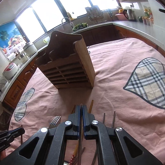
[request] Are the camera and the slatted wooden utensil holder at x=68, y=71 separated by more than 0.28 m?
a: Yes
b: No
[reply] b: No
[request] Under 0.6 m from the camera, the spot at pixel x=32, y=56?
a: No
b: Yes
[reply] a: No
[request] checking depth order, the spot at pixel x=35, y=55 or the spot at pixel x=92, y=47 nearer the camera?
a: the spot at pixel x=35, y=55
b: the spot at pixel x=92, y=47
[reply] b: the spot at pixel x=92, y=47
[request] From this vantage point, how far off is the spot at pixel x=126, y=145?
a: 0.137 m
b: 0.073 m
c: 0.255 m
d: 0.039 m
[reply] d: 0.039 m
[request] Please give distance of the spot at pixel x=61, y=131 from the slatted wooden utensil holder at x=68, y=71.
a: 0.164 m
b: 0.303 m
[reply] a: 0.164 m
